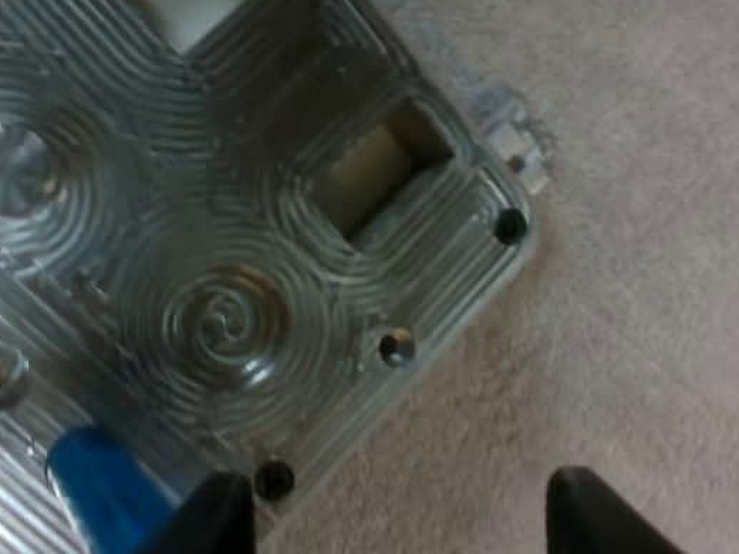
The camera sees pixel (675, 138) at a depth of 33.5 cm.
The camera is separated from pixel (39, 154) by 19.4 cm.
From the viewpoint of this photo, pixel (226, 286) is 21.2 cm away.
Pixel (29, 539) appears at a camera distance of 19.7 cm.
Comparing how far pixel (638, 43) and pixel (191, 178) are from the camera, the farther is pixel (638, 43).
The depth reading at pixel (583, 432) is 32.3 cm.
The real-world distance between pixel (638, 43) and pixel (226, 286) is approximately 19.8 cm.
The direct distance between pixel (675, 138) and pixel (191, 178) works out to 20.6 cm.
